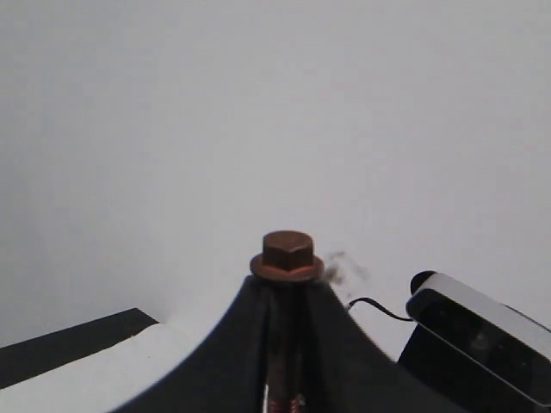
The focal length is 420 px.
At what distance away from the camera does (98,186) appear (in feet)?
2.96

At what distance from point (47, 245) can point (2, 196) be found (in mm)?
172

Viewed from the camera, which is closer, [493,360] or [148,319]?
[493,360]

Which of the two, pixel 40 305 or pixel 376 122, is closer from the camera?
pixel 376 122

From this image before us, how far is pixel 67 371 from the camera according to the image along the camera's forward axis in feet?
1.97

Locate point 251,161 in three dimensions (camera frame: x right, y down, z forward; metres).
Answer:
(-0.044, -0.048, 0.773)

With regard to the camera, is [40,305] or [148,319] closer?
[148,319]

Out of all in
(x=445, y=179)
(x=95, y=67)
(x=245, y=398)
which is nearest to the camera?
(x=245, y=398)

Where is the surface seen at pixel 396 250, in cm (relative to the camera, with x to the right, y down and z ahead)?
(19.1, 10.0, 67.5)

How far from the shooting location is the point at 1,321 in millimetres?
991

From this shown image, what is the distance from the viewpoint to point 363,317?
2.323 ft

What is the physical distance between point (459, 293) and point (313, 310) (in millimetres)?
146

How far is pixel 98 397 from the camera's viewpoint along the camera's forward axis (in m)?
0.57

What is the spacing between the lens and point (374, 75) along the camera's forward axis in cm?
66.6

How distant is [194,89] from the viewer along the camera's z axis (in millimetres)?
807

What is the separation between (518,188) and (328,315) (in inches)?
23.98

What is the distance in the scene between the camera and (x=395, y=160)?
2.185 feet

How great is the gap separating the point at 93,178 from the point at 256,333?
908mm

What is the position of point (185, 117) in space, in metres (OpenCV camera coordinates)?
(-0.175, -0.136, 0.820)

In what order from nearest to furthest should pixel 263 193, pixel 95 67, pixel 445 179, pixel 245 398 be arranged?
pixel 245 398, pixel 445 179, pixel 263 193, pixel 95 67

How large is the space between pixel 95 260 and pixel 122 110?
0.32 meters

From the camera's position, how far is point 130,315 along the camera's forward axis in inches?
32.82

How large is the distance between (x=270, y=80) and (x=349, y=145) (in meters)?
0.18
